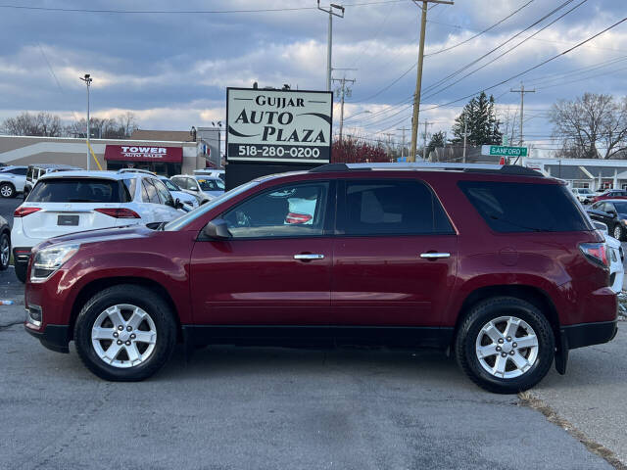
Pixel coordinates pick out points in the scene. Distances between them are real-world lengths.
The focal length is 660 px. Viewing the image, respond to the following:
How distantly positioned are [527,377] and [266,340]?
7.22 ft

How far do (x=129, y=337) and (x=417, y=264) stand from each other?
2.48 meters

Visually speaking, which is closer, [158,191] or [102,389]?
[102,389]

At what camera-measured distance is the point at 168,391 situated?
5.36 m

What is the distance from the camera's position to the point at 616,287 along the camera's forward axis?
7840 millimetres

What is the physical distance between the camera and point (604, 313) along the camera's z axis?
5641 millimetres

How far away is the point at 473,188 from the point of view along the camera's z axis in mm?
5781

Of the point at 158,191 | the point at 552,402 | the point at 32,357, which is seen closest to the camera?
the point at 552,402

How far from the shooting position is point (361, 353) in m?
6.73

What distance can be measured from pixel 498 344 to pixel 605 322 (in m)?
0.98

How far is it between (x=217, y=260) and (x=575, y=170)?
74.0 metres

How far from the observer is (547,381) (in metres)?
5.96

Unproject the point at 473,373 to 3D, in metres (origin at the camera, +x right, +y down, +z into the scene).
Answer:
(1.34, 1.16, 5.49)

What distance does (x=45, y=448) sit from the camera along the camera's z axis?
162 inches

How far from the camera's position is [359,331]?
5535 mm

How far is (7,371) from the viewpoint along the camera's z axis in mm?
5777

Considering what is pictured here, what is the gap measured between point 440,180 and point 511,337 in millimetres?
1465

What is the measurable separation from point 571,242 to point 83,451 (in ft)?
13.6

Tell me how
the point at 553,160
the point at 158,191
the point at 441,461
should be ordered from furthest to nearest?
the point at 553,160 → the point at 158,191 → the point at 441,461

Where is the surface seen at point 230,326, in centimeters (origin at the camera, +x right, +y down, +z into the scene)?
(-70, 77, 553)

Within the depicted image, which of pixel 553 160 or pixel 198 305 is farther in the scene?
pixel 553 160

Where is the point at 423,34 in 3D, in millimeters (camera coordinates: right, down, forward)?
(5284, -9605, 31547)

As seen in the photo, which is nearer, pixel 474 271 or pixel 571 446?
pixel 571 446
